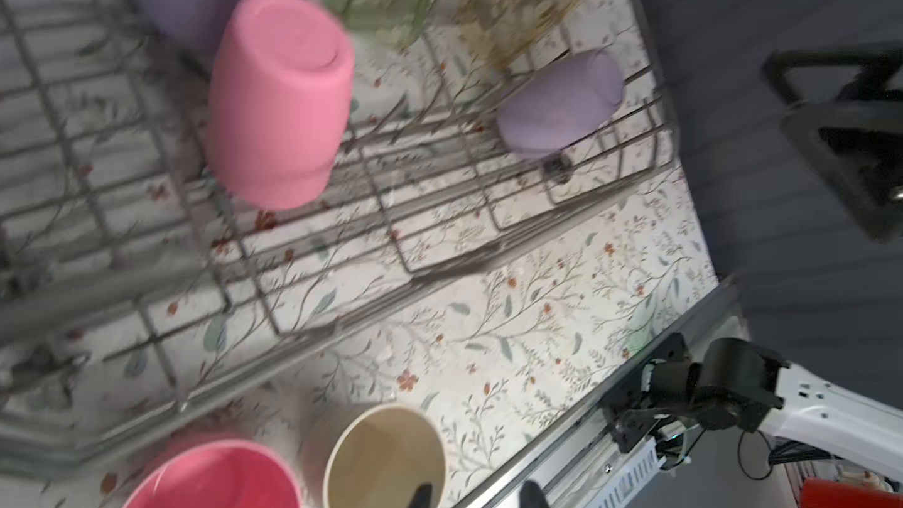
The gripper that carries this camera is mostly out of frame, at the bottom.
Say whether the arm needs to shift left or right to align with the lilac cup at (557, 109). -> right
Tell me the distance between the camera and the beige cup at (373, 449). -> around 31.7 centimeters
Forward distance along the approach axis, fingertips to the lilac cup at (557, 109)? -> around 33.2 centimeters
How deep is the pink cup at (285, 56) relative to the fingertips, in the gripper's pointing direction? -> around 16.8 centimeters
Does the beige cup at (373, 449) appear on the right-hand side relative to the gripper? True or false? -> false
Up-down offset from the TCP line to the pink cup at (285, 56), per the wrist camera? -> up by 8.0 centimeters
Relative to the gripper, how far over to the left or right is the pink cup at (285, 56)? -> left by 9.4 centimeters
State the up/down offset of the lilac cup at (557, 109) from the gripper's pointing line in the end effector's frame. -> up by 3.4 centimeters
